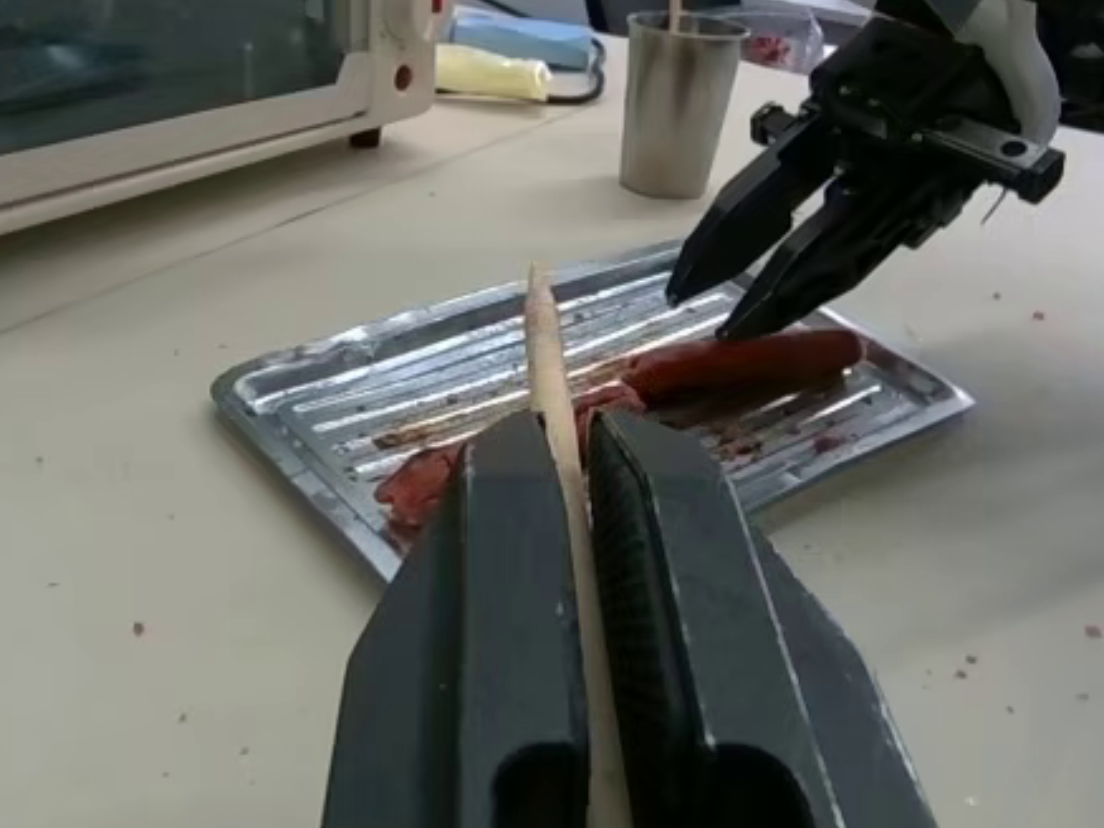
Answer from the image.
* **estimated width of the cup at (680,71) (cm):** 5
